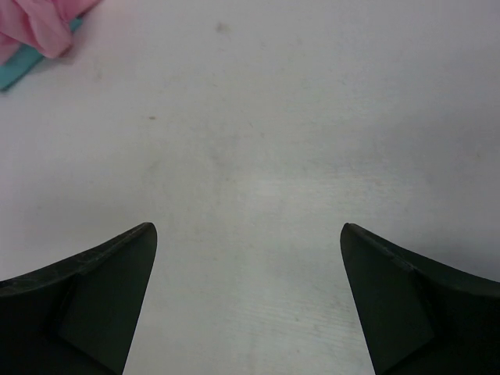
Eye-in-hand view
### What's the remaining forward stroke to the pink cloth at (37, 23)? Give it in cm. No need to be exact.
33 cm

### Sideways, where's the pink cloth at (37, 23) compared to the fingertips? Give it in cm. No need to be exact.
27 cm to the left

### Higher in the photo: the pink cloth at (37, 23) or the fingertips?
the pink cloth at (37, 23)

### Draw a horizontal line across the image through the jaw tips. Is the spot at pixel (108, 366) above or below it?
below

